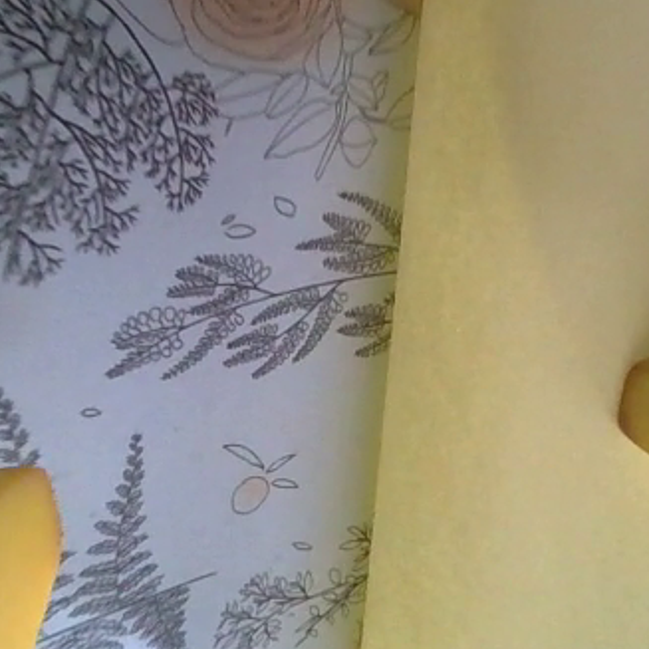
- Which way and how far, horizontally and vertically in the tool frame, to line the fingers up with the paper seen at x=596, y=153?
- The gripper should go 3.8 cm right and 2.0 cm up.
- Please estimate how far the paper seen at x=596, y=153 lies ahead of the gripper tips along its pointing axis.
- 6.3 cm along the approach axis.
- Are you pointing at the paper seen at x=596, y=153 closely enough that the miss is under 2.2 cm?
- Nope
